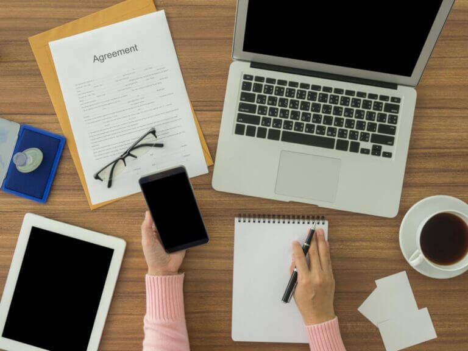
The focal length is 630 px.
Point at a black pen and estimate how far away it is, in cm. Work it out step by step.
Location: (295, 271)
Opposite edges: (284, 303), (315, 223)
Size in pixels = √((315 - 284)² + (303 - 223)²) = 86 px
Real size ≈ 14.5 cm
Depth = focal length · real size / size in pixels = 630 · 14.5 / 86 = 106.2 cm
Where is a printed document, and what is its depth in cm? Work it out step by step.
Location: (126, 100)
Opposite edges: (108, 25), (139, 190)
Size in pixels = √((139 - 108)² + (190 - 25)²) = 168 px
Real size ≈ 29.2 cm
Depth = focal length · real size / size in pixels = 630 · 29.2 / 168 = 109.5 cm
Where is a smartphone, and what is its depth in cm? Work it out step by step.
Location: (174, 209)
Opposite edges: (159, 172), (189, 247)
Size in pixels = √((189 - 159)² + (247 - 172)²) = 81 px
Real size ≈ 13.2 cm
Depth = focal length · real size / size in pixels = 630 · 13.2 / 81 = 102.7 cm
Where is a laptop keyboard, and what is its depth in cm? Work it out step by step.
Location: (317, 116)
Opposite edges: (239, 103), (396, 128)
Size in pixels = √((396 - 239)² + (128 - 103)²) = 159 px
Real size ≈ 27.1 cm
Depth = focal length · real size / size in pixels = 630 · 27.1 / 159 = 107.4 cm
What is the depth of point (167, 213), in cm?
102.7
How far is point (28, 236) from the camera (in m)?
1.085
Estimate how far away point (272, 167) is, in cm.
107.2
